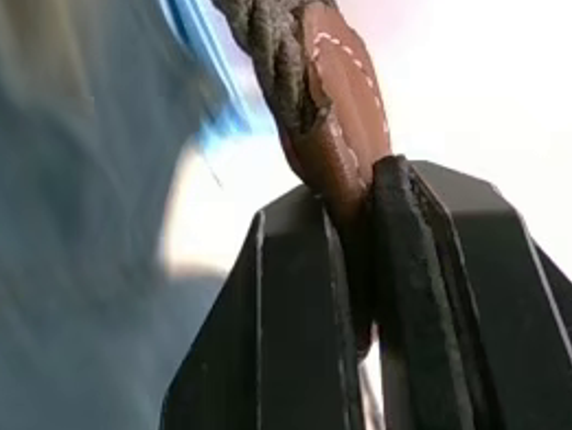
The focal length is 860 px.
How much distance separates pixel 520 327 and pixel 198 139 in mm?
420

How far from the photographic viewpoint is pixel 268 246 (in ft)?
0.258

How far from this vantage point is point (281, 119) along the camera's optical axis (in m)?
0.086

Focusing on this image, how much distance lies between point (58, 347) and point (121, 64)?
0.557 ft

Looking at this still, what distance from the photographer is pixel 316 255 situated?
3.03 inches

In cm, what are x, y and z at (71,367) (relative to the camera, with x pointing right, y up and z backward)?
(-7.3, -5.2, -29.7)

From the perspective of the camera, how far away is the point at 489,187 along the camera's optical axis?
0.274 feet

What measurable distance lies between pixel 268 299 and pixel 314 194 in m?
0.017

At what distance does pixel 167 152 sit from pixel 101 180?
0.084m

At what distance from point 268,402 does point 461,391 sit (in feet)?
0.048

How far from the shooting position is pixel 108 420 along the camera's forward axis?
0.310 m

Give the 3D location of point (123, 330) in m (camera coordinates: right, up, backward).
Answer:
(-0.059, -0.042, -0.319)

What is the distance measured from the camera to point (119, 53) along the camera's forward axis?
1.375ft

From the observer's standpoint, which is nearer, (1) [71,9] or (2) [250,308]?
(2) [250,308]

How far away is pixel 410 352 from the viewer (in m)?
0.067

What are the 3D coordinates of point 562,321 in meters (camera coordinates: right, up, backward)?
(0.022, -0.008, -0.068)

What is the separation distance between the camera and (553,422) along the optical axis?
0.061m

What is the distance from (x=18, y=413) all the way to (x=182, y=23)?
0.285 meters

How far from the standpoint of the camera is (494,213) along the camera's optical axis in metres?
0.078

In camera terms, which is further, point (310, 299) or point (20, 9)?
point (20, 9)

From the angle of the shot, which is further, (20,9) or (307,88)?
(20,9)
